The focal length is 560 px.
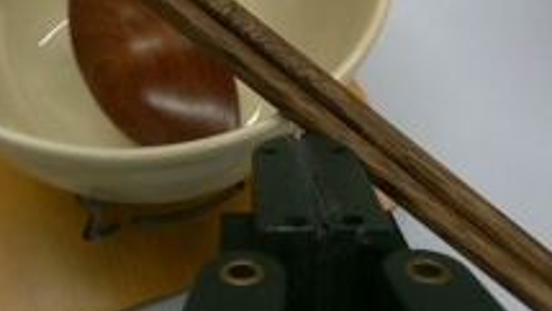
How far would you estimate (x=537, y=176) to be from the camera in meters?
0.193

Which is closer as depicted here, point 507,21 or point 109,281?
point 109,281

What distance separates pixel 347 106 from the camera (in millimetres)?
100

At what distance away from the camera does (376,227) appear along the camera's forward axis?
78mm

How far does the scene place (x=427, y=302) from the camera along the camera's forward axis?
6.6cm

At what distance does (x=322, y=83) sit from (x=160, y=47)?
6.5 cm

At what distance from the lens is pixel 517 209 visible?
186mm

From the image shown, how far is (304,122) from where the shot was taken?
103 mm

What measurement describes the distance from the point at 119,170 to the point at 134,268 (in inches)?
2.35

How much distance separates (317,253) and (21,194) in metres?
0.120

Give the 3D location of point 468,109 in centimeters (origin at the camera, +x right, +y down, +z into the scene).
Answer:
(6.9, -1.7, 20.3)

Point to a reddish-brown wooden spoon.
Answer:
(147, 65)

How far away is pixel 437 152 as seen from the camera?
19.3cm

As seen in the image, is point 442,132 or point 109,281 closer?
point 109,281

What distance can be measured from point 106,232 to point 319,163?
9.1 centimetres

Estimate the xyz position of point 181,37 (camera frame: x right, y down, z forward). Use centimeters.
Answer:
(-2.6, -3.2, 15.1)

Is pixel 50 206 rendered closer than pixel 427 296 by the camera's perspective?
No

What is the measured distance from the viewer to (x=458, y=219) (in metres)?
0.098
